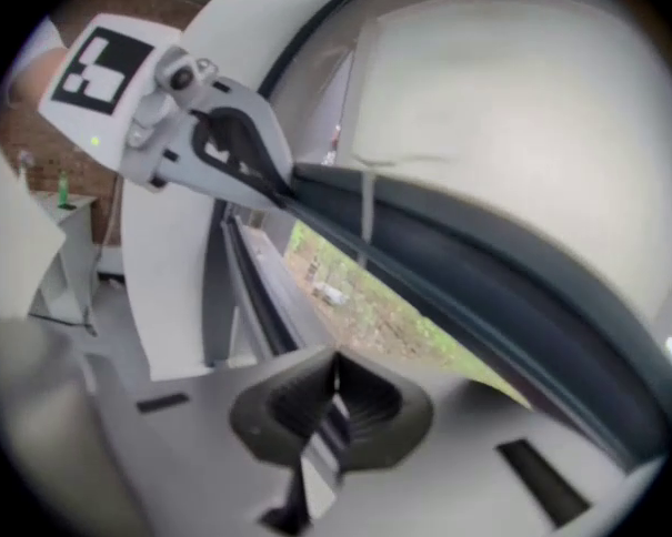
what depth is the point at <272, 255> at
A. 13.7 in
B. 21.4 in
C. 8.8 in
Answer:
A
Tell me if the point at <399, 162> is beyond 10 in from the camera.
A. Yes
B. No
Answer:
A
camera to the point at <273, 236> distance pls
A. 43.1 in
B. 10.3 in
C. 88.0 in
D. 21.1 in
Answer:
D
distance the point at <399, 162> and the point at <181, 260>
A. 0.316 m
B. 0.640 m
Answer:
B
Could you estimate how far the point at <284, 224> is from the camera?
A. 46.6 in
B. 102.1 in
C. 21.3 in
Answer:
C
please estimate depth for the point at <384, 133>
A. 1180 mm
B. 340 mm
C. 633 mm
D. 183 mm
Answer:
B
